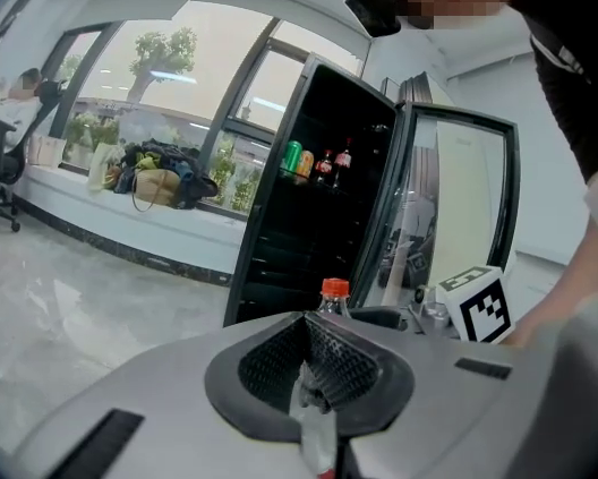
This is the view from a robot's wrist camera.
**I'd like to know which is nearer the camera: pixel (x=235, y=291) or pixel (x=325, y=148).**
Pixel (x=235, y=291).

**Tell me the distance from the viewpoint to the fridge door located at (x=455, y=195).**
16.0 inches.

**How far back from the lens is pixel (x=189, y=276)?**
36.4 inches.

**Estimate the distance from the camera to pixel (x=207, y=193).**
40.1 inches.

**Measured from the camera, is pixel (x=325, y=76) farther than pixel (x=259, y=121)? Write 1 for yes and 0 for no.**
0

